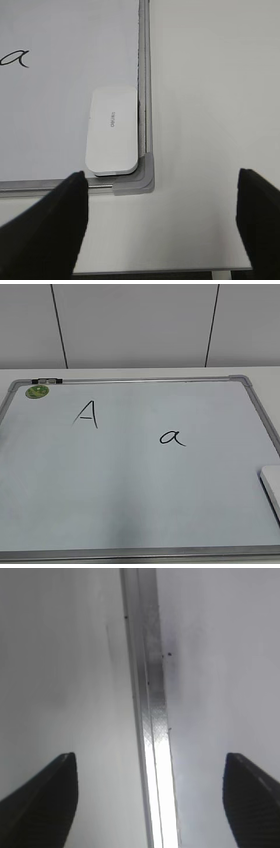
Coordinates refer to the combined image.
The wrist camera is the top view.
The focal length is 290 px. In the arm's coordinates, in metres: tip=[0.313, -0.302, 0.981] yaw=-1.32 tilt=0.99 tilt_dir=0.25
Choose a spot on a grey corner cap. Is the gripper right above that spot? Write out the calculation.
Grey corner cap: at (136, 179)
Where the gripper would land: (158, 262)
Error right in the picture ≈ -0.025 m
Error up in the picture ≈ 0.090 m
Picture right, in the arm's axes = (cos(yaw), sin(yaw)) = (cos(-1.32), sin(-1.32)) = (0.248, -0.969)
Picture up, in the arm's axes = (-sin(yaw), cos(yaw)) = (0.969, 0.248)
Move = error right × picture right + error up × picture up = -0.025 × (0.248, -0.969) + 0.090 × (0.969, 0.248) = (0.081, 0.047) m
New position = tip + move = (0.313, -0.302) + (0.081, 0.047) = (0.394, -0.255) m
Distance to move = √(0.081² + 0.047²) = 0.094 m
Lined up (within 0.02 m)? 0.094 ≥ 0.02, so no
